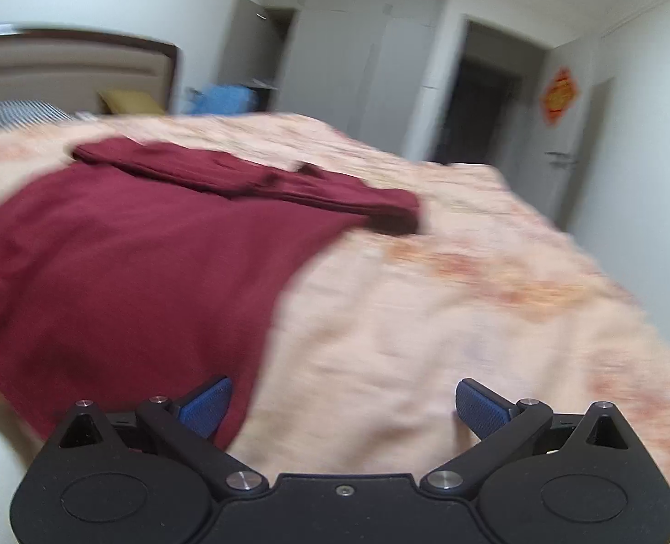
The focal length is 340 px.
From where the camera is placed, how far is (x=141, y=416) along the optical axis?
2.91 inches

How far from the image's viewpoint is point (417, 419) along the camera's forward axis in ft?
0.448

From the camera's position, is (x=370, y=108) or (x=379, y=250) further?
(x=370, y=108)

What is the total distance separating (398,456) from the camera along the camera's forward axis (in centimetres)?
12.2

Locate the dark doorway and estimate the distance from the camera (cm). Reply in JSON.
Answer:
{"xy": [474, 112], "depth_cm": 375.9}

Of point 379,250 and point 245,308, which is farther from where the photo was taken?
point 379,250

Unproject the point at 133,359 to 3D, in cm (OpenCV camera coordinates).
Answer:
(-9.3, 3.8, 13.4)

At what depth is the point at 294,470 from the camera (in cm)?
11.4

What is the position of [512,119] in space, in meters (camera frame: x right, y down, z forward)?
(2.186, -1.960, 3.567)

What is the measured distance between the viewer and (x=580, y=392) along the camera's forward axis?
0.160 m

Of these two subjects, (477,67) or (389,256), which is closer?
(389,256)

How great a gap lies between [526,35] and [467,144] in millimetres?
1840

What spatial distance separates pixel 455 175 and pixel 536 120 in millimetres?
2048

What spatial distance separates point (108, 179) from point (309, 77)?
10.070 ft

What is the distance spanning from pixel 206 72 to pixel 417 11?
196.5 centimetres

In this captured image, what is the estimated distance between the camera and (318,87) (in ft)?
9.362

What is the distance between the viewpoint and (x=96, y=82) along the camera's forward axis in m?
1.368

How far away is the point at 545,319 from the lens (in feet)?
0.809
